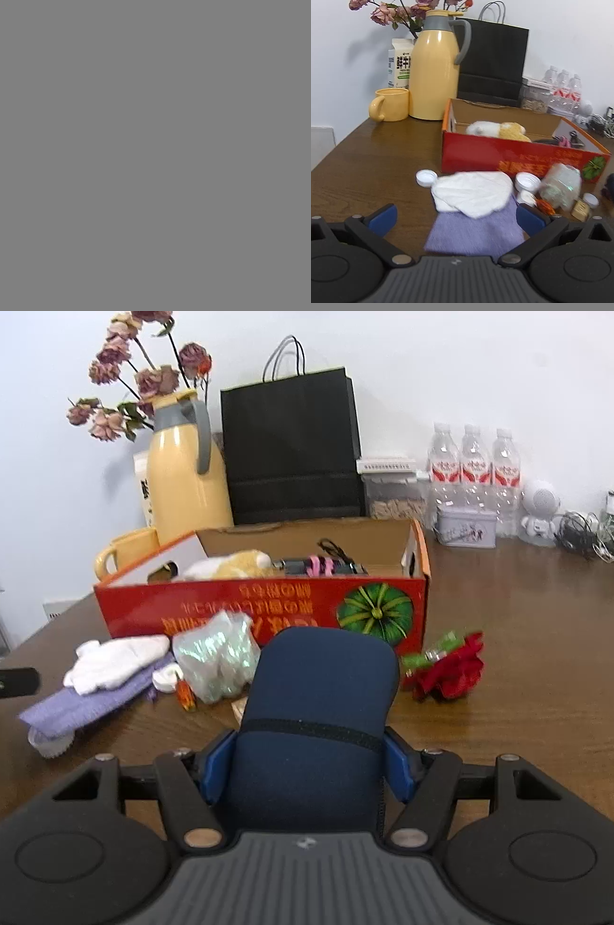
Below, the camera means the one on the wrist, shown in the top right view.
**Looking at this photo, what's the depth of the white cloth at pixel (473, 192)?
a. 51 cm
b. 23 cm**
b. 23 cm

**how far apart the plush toy at pixel (496, 129) and the white cloth at pixel (473, 192)
a. 17 cm
b. 40 cm
c. 26 cm
d. 62 cm**
a. 17 cm

**camera to the plush toy at pixel (496, 129) distance pls
a. 15 cm
b. 35 cm
c. 23 cm**
b. 35 cm

**In the real world, how wide is the white cloth at pixel (473, 192)?
a. 17 cm
b. 10 cm**
b. 10 cm

**What is the Euclidean distance between the yellow thermos at pixel (434, 67) and the purple cloth at pixel (476, 232)?
a. 40 cm
b. 72 cm**
a. 40 cm

